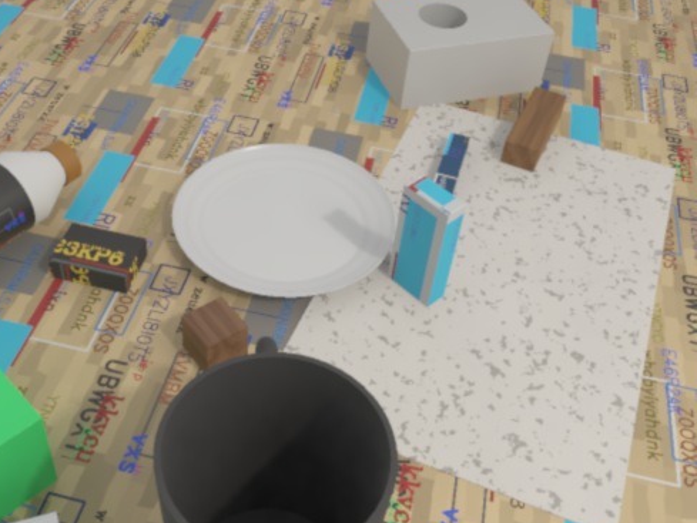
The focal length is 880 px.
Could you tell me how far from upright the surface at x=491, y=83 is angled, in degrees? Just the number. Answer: 0
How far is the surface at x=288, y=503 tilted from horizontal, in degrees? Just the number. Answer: 86
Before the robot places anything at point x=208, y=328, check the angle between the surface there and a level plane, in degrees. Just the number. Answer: 0
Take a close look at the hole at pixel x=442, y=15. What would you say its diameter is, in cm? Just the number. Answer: 4
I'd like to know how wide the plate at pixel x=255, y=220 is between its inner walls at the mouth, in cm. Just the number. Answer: 15
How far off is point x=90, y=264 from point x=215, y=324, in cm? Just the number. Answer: 10
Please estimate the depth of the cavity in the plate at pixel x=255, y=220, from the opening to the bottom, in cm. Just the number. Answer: 1
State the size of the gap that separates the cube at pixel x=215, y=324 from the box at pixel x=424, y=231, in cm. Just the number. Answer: 11
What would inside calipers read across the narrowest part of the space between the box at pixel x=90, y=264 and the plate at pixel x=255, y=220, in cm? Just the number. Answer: 2
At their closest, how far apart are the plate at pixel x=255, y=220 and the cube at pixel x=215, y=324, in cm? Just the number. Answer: 2
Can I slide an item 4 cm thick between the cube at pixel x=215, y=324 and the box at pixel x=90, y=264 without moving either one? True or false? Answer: True
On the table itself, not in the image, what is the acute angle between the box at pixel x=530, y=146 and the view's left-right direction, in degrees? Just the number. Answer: 66
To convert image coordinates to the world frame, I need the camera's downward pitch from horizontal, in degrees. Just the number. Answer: 45
